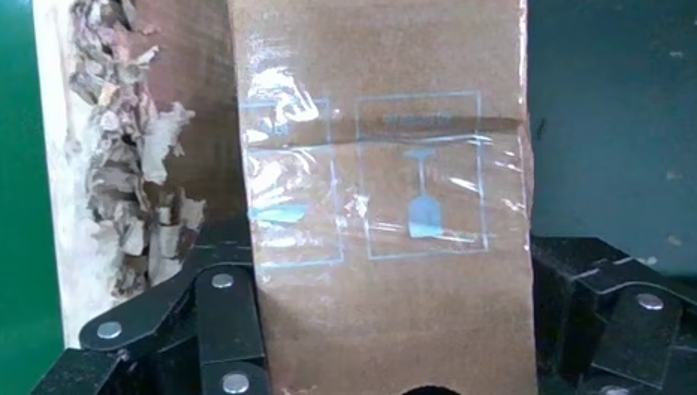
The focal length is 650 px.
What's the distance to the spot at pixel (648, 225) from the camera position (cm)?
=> around 63.3 cm
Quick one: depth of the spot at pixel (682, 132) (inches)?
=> around 24.5 in
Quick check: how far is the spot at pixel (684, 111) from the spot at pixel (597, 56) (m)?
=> around 0.095 m
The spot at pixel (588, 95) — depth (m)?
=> around 0.630 m
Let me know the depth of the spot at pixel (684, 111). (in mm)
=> around 619 mm
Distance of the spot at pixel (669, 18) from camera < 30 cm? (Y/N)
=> N
